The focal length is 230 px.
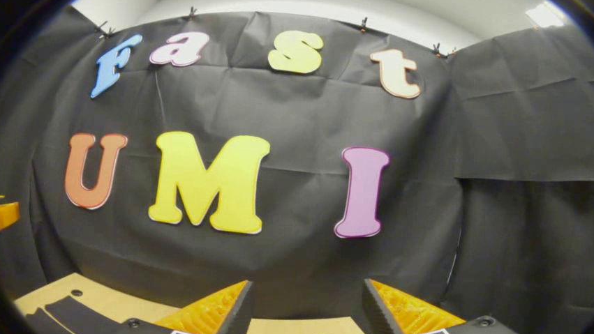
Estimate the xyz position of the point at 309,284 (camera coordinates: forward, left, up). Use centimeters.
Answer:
(66.1, -3.9, -45.1)

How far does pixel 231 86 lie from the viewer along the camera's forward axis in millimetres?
754

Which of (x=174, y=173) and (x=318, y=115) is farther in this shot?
(x=318, y=115)

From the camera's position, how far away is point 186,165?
26.04 inches

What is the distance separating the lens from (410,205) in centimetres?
75.4

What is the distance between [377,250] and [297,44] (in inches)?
39.94

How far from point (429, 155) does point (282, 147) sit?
1.981 feet

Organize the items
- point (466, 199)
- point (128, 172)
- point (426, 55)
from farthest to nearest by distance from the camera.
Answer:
point (426, 55) > point (466, 199) > point (128, 172)

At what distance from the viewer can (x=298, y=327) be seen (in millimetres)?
527

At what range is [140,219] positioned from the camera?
0.594m

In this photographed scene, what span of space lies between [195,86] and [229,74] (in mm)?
140

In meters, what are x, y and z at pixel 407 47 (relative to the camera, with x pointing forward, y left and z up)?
(1.000, -0.613, 0.817)

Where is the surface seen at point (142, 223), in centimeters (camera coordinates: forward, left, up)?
(59.3, 52.1, -19.4)

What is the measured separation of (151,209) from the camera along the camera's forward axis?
606 mm

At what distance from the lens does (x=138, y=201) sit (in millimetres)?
606

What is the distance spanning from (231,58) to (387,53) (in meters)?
0.766

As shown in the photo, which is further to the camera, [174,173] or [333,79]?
[333,79]

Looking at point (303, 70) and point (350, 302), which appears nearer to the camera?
point (350, 302)

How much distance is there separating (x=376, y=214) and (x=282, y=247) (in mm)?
353

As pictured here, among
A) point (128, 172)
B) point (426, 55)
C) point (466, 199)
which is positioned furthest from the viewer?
point (426, 55)

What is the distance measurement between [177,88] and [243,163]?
0.429 metres

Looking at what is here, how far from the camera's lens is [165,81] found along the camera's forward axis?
0.702 m

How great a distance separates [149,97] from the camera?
0.676 metres
